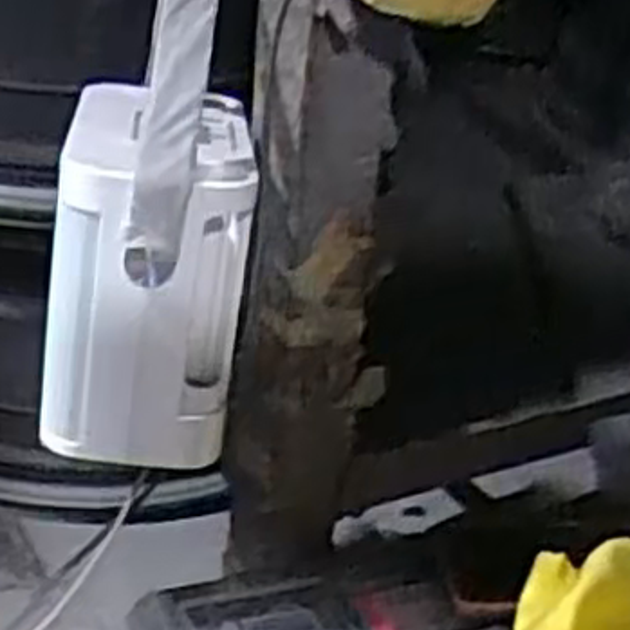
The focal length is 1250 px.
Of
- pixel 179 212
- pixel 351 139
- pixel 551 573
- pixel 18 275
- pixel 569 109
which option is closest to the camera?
pixel 179 212

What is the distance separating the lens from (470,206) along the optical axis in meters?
1.279

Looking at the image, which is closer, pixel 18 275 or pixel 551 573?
pixel 551 573

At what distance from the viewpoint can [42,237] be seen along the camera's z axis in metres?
0.893

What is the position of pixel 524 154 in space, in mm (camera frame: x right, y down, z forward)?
(197, -153, 1241)

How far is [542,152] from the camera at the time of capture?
1246 millimetres

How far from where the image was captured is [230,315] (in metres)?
0.642

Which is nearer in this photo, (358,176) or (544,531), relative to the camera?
(358,176)

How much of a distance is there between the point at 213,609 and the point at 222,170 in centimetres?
27.0

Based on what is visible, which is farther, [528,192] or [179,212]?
[528,192]

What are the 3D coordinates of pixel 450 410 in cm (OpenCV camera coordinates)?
(15.4, 11.2, 148.1)

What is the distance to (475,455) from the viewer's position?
2.779ft

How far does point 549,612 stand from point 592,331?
77.0 cm

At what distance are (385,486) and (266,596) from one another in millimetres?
123

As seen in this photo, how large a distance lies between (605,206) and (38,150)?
2.171 ft

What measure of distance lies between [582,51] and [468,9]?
0.617 m

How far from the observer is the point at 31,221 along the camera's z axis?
0.882 metres

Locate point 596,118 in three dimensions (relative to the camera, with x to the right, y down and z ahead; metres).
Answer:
(0.259, -0.182, 1.222)

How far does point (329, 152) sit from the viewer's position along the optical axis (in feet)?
2.154

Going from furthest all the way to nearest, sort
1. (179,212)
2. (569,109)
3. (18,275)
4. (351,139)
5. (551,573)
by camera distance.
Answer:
(569,109), (18,275), (551,573), (351,139), (179,212)

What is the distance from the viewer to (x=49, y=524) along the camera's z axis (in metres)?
1.033

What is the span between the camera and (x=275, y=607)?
741 mm

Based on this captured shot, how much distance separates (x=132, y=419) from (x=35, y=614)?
38.7 centimetres
